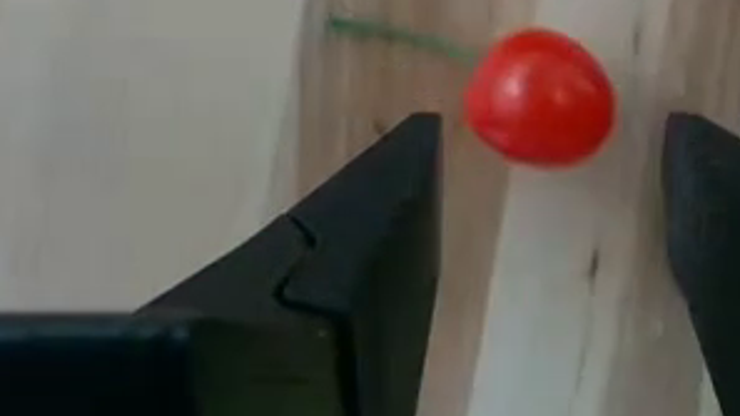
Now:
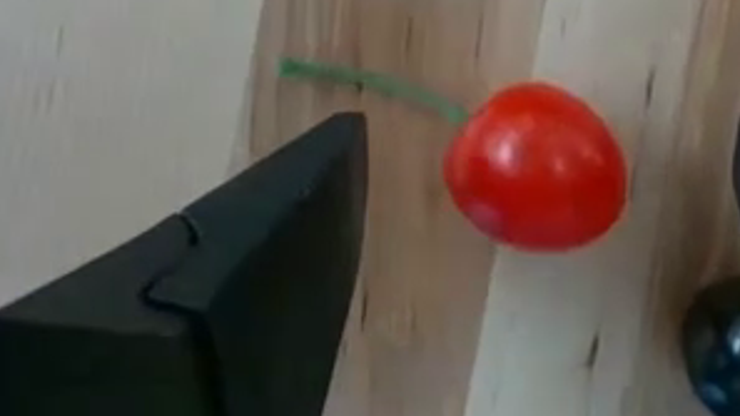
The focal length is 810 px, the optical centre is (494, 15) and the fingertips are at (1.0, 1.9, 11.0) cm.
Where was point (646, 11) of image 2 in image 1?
out of view
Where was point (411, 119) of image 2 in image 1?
[434, 65]
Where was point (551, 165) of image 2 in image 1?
[553, 97]
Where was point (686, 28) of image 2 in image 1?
out of view
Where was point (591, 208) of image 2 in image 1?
[587, 130]
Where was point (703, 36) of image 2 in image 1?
out of view
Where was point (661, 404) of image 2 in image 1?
[656, 302]
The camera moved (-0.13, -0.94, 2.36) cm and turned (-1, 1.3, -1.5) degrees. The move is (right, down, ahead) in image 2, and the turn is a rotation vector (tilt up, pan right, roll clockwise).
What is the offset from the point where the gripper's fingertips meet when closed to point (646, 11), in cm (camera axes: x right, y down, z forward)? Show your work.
In image 1: out of view, so can't triangulate
Estimated depth ~ 13.2 cm
Right of the camera = (x - centre x) * depth / focal length = (646 - 494) * 13.2 / 810 = 2.5 cm
Down from the camera = (y - centre y) * depth / focal length = (11 - 15) * 13.2 / 810 = -0.1 cm
Offset = (right, down, depth) - fingertips = (2.5, -0.1, 13.2) - (1.0, 1.9, 11.0) = (1.5, -2.0, 2.2) cm
Between the fingers? no
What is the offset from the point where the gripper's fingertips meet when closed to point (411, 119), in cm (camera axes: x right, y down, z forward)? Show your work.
In image 1: (434, 65)
Lens distortion: small
Without the rotation = (434, 65) rotated by (1, -1.3, 1.5) degrees = (414, 49)
Parallax in y = 49 - 119 = -70 px
Pixels from centre = 49 - 15 = 34 px
Depth = (focal length * move down - pixels from centre * move ahead) / parallax = (810 * (-0.94) - 34 * 2.36) / (-70) = (-761.4 - 80.24) / (-70) = -841.64 / (-70) = 12.0 cm
Right of the camera = (x - centre x) * depth / focal length = (411 - 494) * 12.0 / 810 = -1.2 cm
Down from the camera = (y - centre y) * depth / focal length = (119 - 15) * 12.0 / 810 = 1.5 cm
Offset = (right, down, depth) - fingertips = (-1.2, 1.5, 12.0) - (1.0, 1.9, 11.0) = (-2.2, -0.4, 1.0) cm
Between the fingers? maybe
